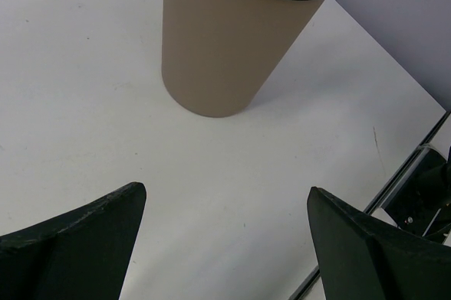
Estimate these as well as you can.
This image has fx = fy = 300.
<question>Which way, and how far, should the hand shift sideways to be centered on the dark rail at column 390, row 194? Report lengths in inches.</question>
<answer>Close to 10 inches right.</answer>
<question>I want to know how far the dark rail at column 390, row 194 is from the camera. Report lengths in inches.</question>
<answer>20 inches or so.</answer>
